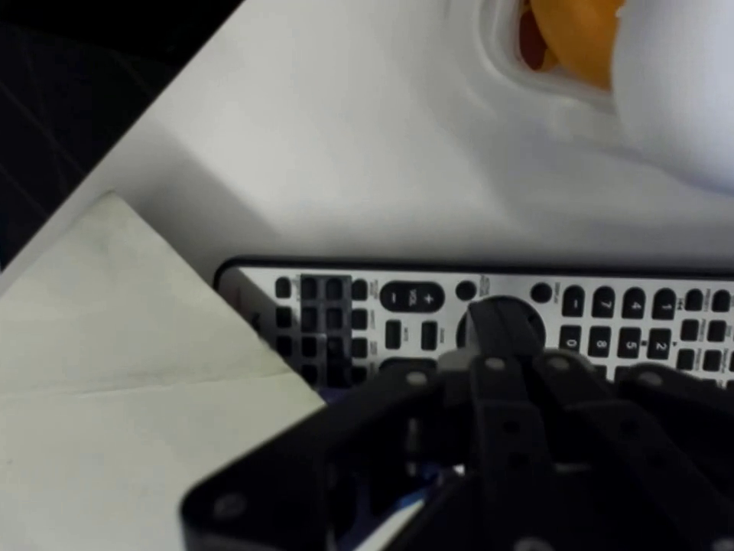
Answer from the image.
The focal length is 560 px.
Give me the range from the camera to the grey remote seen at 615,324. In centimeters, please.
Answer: Somewhere near 18.5 centimeters.
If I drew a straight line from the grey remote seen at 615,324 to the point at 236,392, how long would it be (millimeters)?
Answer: ~127 millimeters
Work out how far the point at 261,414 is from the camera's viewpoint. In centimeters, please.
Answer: Approximately 18.1 centimeters.
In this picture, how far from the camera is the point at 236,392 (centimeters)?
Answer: I'd estimate 18.1 centimeters.
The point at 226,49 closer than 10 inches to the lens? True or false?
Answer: True.
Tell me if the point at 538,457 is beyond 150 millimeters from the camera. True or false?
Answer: False.
